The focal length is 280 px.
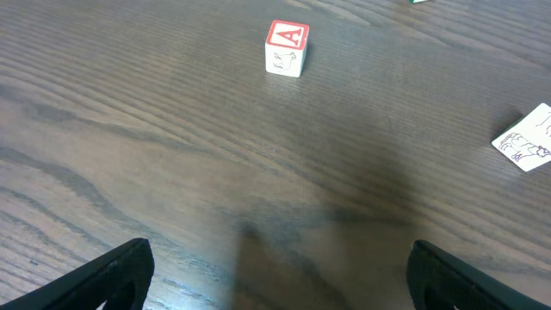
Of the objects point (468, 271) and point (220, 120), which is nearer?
point (468, 271)

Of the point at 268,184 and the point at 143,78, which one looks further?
the point at 143,78

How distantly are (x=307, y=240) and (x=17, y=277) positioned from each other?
17.7cm

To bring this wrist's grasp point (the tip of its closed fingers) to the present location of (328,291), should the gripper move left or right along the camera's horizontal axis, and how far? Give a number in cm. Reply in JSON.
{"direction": "right", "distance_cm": 3.1}

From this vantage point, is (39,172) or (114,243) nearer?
(114,243)

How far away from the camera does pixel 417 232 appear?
0.183m

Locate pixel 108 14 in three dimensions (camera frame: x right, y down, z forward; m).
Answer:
(-0.166, -0.139, 0.272)

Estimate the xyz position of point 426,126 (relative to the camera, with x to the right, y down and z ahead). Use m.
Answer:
(0.118, -0.023, 0.220)

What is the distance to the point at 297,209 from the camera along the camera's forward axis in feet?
0.619

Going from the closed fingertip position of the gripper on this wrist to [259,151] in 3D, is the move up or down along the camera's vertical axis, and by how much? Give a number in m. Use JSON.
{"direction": "up", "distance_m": 0.036}

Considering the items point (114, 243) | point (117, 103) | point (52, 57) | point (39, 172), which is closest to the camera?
point (114, 243)

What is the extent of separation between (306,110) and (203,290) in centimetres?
14.7

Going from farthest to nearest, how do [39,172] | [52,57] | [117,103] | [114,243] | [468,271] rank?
[52,57] > [117,103] > [39,172] > [114,243] > [468,271]

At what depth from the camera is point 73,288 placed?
2.41 inches

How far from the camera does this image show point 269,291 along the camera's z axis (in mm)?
166

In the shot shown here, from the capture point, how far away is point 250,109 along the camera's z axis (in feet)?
0.734

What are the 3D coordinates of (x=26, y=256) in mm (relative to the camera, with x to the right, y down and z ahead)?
(-156, 62, 172)

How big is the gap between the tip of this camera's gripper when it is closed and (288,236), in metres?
0.088

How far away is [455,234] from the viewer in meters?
0.183

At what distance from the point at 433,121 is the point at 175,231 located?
0.210 m

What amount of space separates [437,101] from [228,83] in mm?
176

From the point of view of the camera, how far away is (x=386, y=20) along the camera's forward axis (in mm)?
276

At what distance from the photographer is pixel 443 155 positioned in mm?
209

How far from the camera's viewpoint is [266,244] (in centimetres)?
17.8

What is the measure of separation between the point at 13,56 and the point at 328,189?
0.968 feet

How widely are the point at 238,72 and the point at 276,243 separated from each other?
0.479 feet

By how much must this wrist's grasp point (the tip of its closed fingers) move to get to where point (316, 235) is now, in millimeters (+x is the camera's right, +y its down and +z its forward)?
(26, 18, 86)
